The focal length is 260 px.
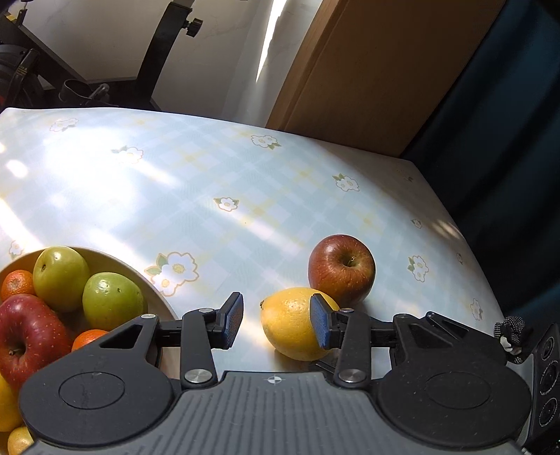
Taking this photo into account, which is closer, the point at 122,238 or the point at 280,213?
the point at 122,238

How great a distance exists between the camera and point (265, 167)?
0.328 m

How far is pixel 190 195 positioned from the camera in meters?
0.258

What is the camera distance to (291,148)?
378 millimetres

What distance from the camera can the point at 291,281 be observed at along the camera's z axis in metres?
0.240

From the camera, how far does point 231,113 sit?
81.3cm

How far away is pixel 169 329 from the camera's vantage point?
0.301 feet

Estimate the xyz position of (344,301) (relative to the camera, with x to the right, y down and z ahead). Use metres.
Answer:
(0.056, 0.052, 0.202)

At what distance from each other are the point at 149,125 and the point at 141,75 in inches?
15.09

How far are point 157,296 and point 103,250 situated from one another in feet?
0.259

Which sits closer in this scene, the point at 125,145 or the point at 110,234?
the point at 110,234

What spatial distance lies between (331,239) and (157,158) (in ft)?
0.703

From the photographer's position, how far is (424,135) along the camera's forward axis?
496 millimetres

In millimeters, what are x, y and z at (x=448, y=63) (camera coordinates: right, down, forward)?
(339, -339, 339)

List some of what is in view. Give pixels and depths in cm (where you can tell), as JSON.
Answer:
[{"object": "red apple", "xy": [341, 268], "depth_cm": 20.2}, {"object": "yellow citrus fruit", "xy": [287, 331], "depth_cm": 16.8}, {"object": "cream bowl", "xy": [154, 291], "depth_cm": 16.1}, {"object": "dark curtain", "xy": [508, 158]}]

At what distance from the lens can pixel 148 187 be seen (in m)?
0.244

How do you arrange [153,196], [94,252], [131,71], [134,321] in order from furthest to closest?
[131,71]
[153,196]
[94,252]
[134,321]

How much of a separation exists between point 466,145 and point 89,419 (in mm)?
662
